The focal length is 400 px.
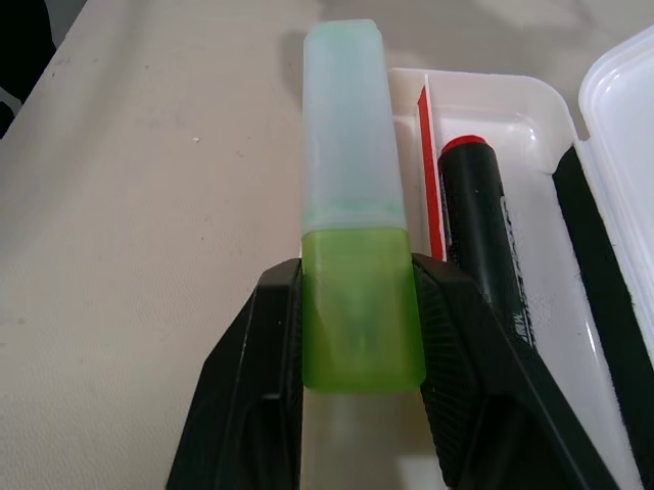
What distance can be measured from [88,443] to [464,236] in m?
0.120

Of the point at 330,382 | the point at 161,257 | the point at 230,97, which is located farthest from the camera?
the point at 230,97

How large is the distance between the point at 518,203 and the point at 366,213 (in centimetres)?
8.6

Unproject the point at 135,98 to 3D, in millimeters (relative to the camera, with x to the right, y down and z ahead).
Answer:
(-78, -62, 168)

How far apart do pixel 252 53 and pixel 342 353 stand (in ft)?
0.502

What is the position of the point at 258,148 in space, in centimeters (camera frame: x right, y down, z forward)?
(-2.4, -3.6, 15.1)

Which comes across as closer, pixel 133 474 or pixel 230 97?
pixel 133 474

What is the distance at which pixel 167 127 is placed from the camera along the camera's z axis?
0.159 meters

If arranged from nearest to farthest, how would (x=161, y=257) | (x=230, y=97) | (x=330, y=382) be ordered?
(x=330, y=382) → (x=161, y=257) → (x=230, y=97)

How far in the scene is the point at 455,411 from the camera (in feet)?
0.212

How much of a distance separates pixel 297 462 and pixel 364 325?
28mm

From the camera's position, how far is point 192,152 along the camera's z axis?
151mm

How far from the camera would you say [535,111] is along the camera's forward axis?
0.531 ft

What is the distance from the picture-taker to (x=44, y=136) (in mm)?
152

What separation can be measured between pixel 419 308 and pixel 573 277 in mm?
83

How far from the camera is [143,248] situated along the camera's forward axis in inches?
5.12

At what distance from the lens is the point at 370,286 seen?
0.085m

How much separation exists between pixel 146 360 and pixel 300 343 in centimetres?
5.7

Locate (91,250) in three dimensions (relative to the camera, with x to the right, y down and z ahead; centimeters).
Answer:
(-7.5, 0.2, 13.0)

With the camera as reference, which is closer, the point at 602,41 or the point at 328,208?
the point at 328,208

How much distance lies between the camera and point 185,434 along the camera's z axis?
0.057 m

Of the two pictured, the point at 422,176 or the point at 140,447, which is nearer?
the point at 140,447

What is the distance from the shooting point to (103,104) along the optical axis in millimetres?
164
